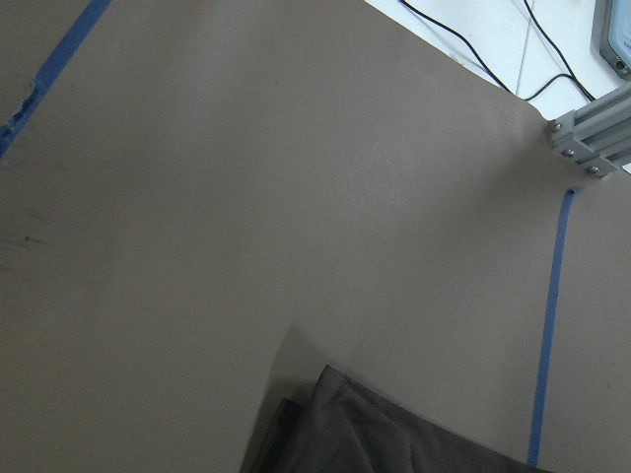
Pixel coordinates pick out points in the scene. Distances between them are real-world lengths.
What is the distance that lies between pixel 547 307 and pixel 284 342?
0.750ft

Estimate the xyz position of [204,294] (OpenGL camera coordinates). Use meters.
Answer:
(-0.066, -0.033, -0.271)

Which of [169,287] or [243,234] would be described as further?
[243,234]

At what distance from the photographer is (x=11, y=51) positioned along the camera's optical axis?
26.2cm

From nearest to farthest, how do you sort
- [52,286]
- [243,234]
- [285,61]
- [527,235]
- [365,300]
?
[52,286] < [243,234] < [365,300] < [285,61] < [527,235]

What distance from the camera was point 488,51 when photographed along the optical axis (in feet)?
1.93

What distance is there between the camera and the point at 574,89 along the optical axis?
2.101ft

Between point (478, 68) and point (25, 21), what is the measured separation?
19.25 inches

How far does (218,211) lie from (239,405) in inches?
4.59

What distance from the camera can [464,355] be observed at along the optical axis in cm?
33.3

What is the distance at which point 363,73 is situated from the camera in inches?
14.15

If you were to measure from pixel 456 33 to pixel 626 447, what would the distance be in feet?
1.54

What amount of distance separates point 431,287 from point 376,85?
16.3 centimetres

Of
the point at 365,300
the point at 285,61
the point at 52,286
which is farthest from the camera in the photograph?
the point at 285,61

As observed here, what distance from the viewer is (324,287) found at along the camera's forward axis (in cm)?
30.2

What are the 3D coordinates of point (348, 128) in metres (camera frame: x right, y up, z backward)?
(0.024, 0.082, -0.341)

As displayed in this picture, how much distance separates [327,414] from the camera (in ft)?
0.92

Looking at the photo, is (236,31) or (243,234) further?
(236,31)

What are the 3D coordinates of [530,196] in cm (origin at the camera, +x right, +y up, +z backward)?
(18.7, 3.7, -39.8)

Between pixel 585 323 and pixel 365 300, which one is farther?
pixel 585 323

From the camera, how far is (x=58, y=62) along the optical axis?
270 millimetres

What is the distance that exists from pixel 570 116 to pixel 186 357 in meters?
0.38

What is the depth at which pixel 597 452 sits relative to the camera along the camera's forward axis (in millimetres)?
358
